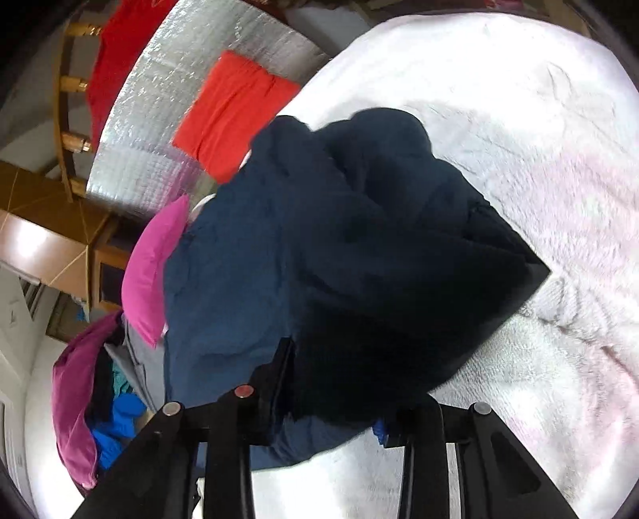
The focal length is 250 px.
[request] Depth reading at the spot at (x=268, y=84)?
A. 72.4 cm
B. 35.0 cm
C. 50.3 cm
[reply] C. 50.3 cm
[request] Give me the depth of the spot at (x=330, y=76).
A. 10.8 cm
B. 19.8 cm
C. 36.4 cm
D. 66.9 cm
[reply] C. 36.4 cm
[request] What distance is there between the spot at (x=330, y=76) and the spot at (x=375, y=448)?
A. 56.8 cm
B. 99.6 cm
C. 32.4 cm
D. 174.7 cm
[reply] A. 56.8 cm
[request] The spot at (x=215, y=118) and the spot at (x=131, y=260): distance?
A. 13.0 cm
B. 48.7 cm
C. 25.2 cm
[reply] B. 48.7 cm
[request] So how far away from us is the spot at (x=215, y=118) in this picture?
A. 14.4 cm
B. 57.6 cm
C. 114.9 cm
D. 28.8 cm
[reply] B. 57.6 cm
